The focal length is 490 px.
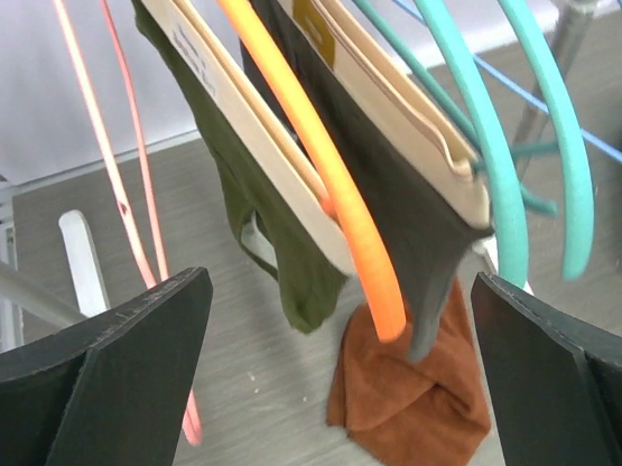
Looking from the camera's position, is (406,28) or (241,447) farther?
(406,28)

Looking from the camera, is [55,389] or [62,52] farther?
[62,52]

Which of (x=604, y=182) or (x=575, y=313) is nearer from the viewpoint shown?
(x=575, y=313)

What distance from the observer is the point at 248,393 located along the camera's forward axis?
558 mm

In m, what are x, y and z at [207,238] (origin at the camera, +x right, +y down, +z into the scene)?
(-0.136, 0.006, 0.660)

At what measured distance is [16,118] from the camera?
2.133 feet

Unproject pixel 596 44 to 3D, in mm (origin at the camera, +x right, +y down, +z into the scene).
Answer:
(493, -326, 791)

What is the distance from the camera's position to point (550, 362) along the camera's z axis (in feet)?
0.295

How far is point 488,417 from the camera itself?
49.9 cm

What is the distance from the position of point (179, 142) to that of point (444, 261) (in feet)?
1.925

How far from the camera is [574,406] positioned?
0.265ft

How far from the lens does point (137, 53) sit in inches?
24.95

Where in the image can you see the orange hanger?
[319,142]

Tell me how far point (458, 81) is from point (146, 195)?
577mm

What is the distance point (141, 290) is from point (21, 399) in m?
0.590

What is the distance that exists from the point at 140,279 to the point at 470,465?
449mm

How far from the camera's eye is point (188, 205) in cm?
68.7

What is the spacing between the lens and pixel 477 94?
0.176 meters

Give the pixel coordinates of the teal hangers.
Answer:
(499, 155)
